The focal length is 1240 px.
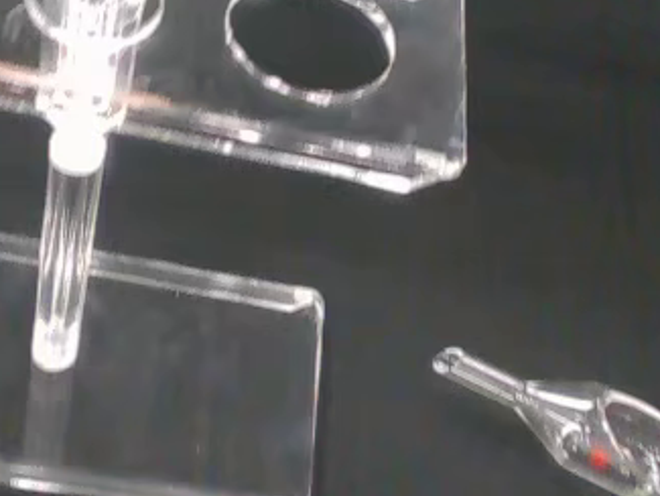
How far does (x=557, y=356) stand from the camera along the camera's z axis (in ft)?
1.71

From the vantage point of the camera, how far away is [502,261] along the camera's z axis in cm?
54.6

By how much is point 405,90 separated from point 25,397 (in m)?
0.21

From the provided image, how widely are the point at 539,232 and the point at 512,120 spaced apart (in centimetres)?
6.7

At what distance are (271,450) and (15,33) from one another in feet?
0.70

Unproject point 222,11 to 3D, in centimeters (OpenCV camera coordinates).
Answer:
(-2.8, -6.2, 32.4)

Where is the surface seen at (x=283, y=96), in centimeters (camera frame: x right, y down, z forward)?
(-1.2, -3.8, 31.2)

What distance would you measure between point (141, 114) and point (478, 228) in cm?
27.6

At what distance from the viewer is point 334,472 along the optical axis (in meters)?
0.47

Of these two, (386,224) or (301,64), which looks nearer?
(386,224)

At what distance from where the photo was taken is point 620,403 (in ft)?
1.60

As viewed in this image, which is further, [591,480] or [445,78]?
[591,480]

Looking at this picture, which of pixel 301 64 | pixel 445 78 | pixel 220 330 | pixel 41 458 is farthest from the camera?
pixel 301 64

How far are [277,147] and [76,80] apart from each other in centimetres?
5.2

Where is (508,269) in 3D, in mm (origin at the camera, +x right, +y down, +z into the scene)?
(78, 9, 544)

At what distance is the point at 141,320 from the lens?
483mm

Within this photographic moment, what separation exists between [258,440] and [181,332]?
0.174 feet

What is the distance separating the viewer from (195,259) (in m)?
0.51

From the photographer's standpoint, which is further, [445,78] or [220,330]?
[220,330]

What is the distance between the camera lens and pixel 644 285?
21.96 inches

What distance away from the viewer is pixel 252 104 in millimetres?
308

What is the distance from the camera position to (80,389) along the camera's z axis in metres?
0.46

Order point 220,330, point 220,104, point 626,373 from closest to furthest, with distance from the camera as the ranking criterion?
point 220,104
point 220,330
point 626,373
